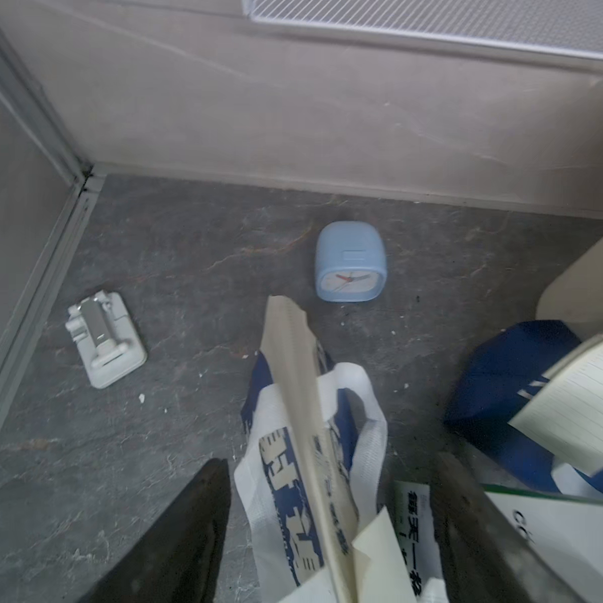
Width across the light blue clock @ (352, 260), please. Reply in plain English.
For the light blue clock @ (352, 260), the width is 8.8 cm.
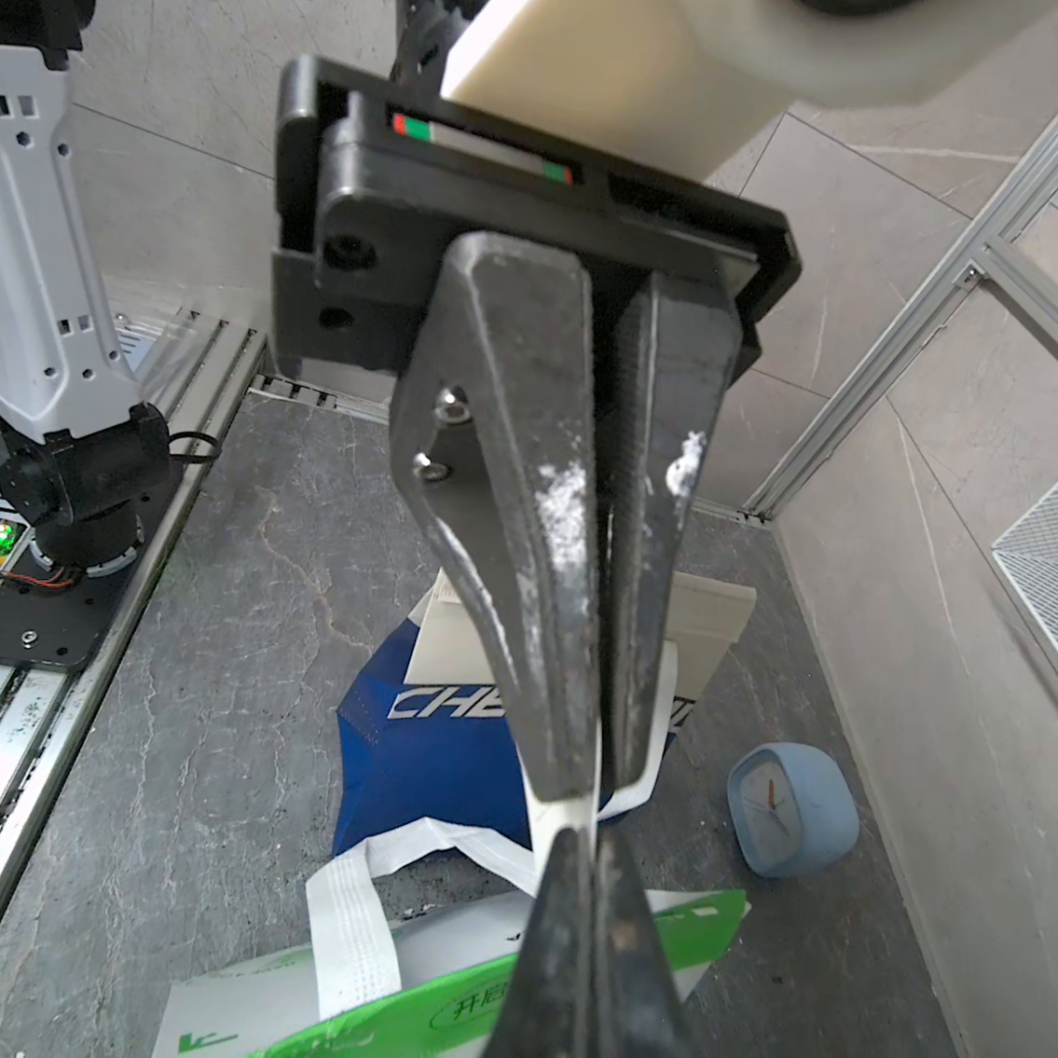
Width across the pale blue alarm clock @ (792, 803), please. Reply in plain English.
For the pale blue alarm clock @ (792, 803), the width is 10.6 cm.
